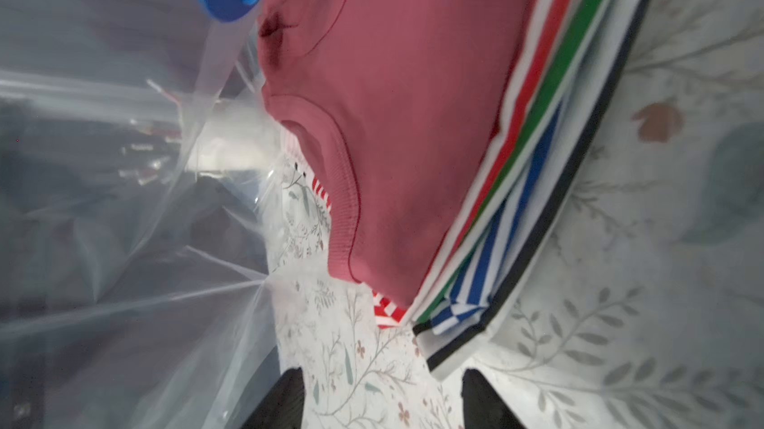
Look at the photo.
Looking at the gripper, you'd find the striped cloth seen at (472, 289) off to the right in this shot.
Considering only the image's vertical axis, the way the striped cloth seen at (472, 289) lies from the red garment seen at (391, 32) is down.
